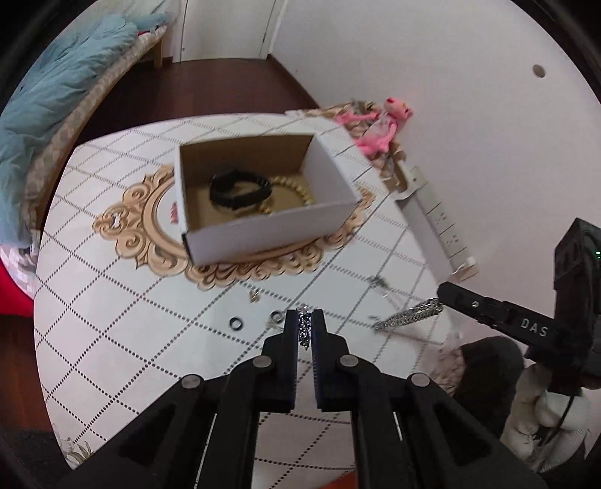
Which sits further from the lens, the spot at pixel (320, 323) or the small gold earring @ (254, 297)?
the small gold earring @ (254, 297)
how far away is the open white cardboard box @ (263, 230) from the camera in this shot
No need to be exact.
21 cm
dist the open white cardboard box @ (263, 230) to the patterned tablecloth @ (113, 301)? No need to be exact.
18 cm
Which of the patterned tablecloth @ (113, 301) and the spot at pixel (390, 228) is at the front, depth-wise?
the patterned tablecloth @ (113, 301)
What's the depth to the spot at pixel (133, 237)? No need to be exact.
22 cm
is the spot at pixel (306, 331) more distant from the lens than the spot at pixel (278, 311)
no
